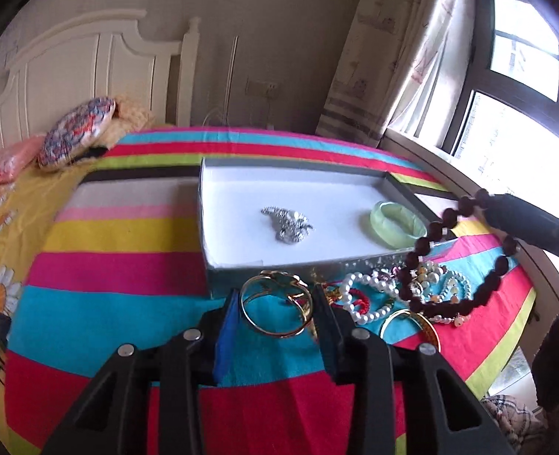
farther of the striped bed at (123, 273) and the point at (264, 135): The point at (264, 135).
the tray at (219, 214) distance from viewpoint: 22.0 cm.
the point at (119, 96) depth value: 73.0 cm.
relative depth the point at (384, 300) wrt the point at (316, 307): 6.9 cm.
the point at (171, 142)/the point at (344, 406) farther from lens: The point at (171, 142).
